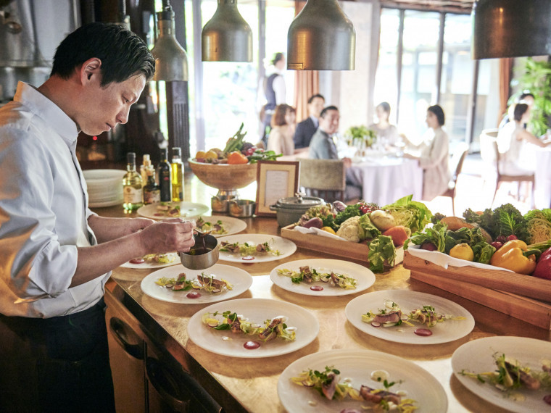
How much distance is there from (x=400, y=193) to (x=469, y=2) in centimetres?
591

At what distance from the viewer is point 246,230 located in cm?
228

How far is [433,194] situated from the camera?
218 inches

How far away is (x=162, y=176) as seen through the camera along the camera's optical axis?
272 cm

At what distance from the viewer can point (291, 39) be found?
5.65ft

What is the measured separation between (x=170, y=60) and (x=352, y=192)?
10.1ft

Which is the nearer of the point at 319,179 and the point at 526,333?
the point at 526,333

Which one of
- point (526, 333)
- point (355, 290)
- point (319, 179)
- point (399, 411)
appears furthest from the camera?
point (319, 179)

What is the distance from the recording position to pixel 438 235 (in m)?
1.63

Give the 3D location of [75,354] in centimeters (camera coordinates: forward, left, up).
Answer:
(158, 62, -46)

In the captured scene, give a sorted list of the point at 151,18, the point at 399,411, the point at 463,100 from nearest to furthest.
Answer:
the point at 399,411 → the point at 151,18 → the point at 463,100

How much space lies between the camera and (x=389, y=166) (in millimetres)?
5023

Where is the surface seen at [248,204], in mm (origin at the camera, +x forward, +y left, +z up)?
(2496, 133, 9)

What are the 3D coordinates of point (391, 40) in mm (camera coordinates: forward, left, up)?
(9273, -2107, 3018)

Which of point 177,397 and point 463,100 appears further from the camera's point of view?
point 463,100

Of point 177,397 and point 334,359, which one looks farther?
point 177,397

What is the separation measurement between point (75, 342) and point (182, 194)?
4.35ft

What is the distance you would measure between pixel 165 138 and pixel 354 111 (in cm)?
566

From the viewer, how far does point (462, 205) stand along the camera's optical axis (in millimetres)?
6785

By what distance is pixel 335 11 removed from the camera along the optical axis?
5.48ft

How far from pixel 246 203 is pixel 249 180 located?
150 millimetres

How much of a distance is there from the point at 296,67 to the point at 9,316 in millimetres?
1212

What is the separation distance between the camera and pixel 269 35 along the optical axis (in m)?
8.01
